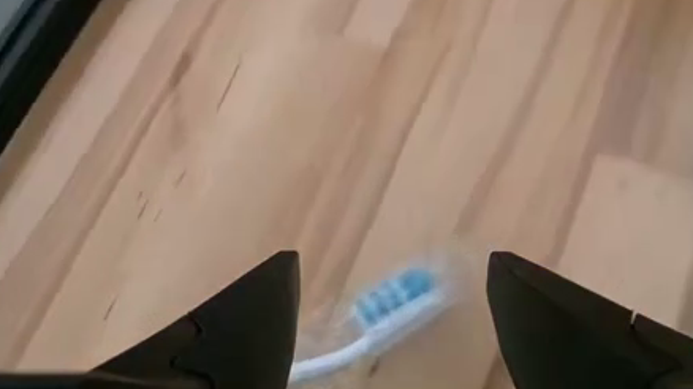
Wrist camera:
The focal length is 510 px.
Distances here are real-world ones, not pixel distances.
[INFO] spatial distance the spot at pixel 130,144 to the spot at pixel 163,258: 0.057 m
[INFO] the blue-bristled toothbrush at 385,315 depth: 0.187 m
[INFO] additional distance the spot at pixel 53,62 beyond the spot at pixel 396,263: 0.057 m
